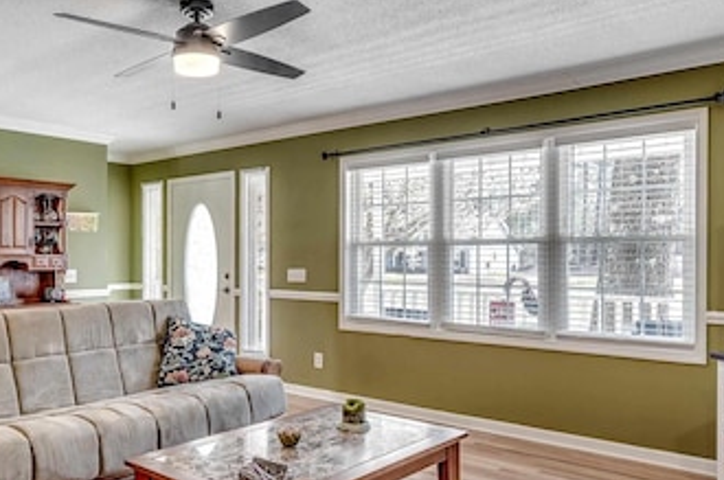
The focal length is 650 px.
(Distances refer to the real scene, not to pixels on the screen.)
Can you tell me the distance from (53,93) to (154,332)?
2022 millimetres

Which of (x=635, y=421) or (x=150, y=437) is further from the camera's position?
(x=635, y=421)

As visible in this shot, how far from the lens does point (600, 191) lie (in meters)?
4.47

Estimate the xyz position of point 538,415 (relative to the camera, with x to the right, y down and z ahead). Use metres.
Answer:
(1.14, 1.18, 4.62)

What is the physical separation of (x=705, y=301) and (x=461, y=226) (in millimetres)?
1564

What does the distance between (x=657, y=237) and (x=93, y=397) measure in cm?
342

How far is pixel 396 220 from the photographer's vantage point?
17.5 feet

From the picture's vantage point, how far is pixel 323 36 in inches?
141

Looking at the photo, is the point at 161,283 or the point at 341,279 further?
the point at 161,283

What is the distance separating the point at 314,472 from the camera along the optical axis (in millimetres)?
2285

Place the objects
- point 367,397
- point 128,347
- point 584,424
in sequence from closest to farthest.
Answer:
point 128,347
point 584,424
point 367,397

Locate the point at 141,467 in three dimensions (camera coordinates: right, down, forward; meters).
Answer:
(-0.80, 0.83, 2.23)

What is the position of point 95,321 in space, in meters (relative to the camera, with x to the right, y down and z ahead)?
(-1.57, 0.48, 3.58)

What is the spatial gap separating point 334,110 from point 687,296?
2.80 meters

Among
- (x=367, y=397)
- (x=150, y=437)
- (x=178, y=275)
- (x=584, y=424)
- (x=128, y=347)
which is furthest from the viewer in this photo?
(x=178, y=275)

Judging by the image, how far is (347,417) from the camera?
284cm

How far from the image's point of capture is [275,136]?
19.6ft

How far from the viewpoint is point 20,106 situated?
4841mm

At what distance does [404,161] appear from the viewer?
5.28 meters

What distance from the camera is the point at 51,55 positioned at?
3645 mm

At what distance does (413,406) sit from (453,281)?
1.02 m

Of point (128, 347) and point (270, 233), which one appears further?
point (270, 233)

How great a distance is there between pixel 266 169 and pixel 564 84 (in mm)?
2709
